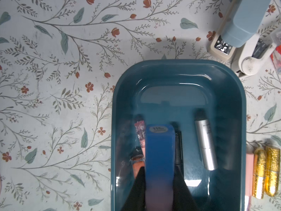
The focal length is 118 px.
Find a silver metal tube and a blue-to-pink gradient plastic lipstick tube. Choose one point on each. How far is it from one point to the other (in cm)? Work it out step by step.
Silver metal tube: at (206, 144), depth ~ 18.6 cm
Blue-to-pink gradient plastic lipstick tube: at (160, 145), depth ~ 7.4 cm
Gap in the image plane ~ 8.3 cm
Depth gap = 18.6 - 7.4 = 11.2 cm
Distance = sqrt(gap in the image plane**2 + depth gap**2) = sqrt(8.3**2 + 11.2**2) = 13.9 cm
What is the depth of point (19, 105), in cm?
22.6
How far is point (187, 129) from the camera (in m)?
0.206
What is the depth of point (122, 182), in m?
0.173
